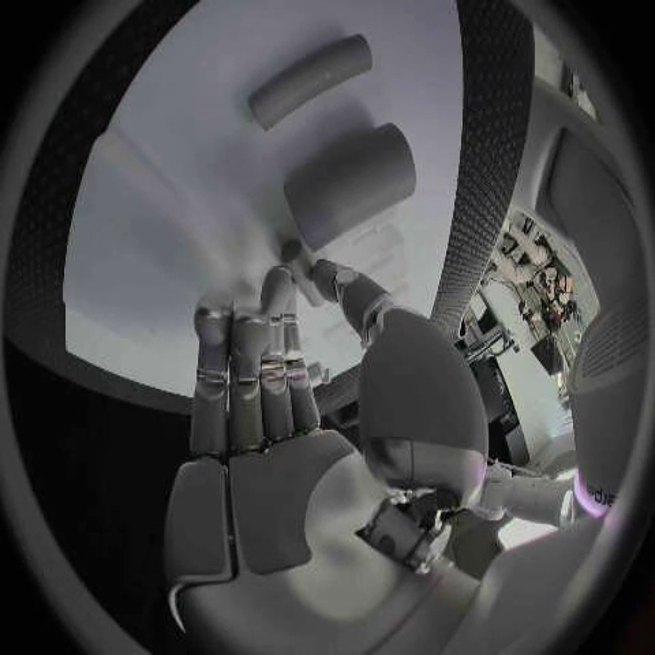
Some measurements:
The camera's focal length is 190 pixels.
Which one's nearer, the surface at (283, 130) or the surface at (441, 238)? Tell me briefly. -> The surface at (283, 130) is in front.
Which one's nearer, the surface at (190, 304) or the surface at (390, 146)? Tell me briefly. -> The surface at (390, 146) is in front.
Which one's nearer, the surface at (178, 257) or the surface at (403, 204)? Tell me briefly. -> The surface at (178, 257) is in front.
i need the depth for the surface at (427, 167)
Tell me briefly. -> It's roughly 9.7 cm from the lens.
